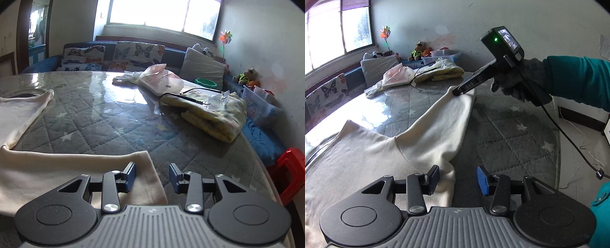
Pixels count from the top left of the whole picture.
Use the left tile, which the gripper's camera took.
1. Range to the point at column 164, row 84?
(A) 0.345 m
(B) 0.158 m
A
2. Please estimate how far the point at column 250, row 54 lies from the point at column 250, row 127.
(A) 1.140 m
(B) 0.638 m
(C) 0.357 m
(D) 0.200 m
A
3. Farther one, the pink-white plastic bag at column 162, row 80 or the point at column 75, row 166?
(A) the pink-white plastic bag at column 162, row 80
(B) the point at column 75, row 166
A
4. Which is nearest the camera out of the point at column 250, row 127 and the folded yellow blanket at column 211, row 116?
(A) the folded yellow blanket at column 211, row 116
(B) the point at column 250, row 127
A
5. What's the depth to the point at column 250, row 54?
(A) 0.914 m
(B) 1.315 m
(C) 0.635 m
B
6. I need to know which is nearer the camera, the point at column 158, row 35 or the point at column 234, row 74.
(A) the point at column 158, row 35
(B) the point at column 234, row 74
B
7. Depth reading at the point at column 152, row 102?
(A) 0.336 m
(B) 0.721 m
A
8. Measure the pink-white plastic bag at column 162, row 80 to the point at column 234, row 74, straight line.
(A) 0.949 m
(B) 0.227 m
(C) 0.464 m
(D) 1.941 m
D
